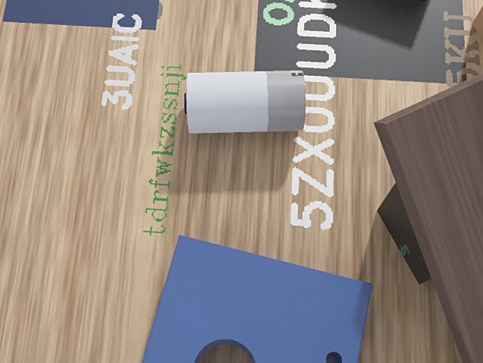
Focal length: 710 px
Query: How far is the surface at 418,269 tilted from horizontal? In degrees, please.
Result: 90 degrees
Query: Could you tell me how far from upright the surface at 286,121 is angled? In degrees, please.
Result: 21 degrees
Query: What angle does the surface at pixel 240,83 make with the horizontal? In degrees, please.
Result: 11 degrees
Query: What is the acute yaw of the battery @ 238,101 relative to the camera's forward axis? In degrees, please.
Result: 85 degrees
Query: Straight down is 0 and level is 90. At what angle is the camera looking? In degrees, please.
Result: 20 degrees
